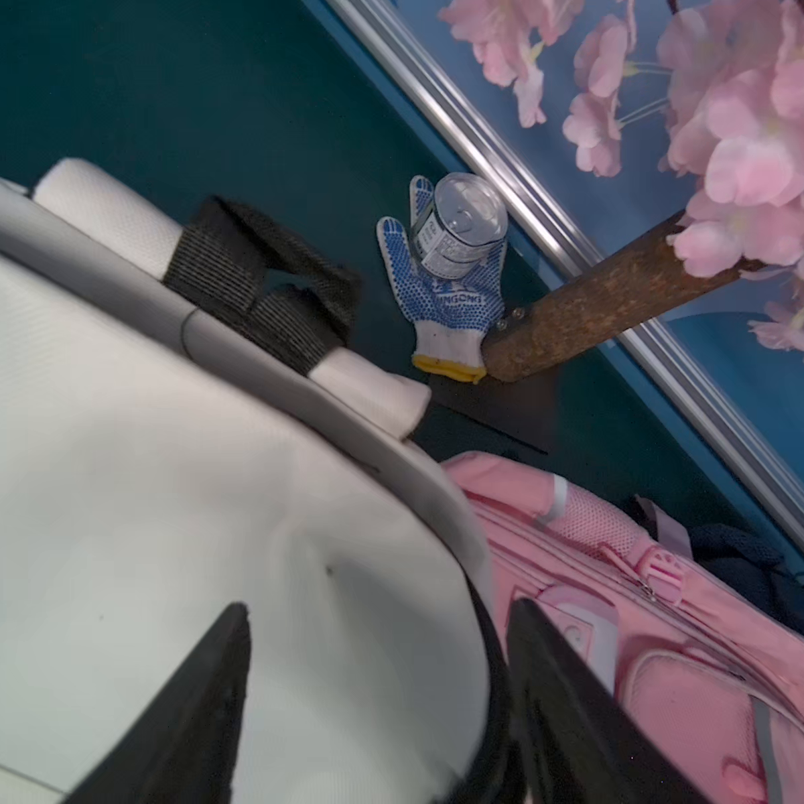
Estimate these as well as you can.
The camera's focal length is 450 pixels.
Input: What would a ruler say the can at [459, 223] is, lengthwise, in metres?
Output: 0.11 m
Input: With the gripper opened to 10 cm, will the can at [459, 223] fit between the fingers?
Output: Yes
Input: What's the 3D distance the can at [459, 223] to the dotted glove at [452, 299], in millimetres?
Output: 68 mm
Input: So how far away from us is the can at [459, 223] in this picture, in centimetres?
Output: 43 cm
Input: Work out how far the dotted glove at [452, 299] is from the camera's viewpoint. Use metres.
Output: 0.46 m
